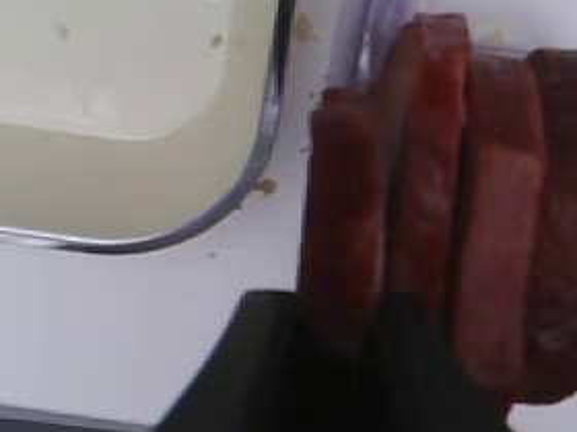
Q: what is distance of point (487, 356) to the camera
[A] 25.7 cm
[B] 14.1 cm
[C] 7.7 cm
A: [B] 14.1 cm
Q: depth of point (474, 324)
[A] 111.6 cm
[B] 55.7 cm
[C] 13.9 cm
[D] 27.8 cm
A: [C] 13.9 cm
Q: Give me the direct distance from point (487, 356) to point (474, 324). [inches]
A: 0.2 in
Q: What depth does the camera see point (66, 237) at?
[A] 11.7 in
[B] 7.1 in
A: [B] 7.1 in
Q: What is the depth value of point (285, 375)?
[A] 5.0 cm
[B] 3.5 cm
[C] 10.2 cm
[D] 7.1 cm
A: [C] 10.2 cm
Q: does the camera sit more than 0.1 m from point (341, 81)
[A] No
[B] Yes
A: [B] Yes
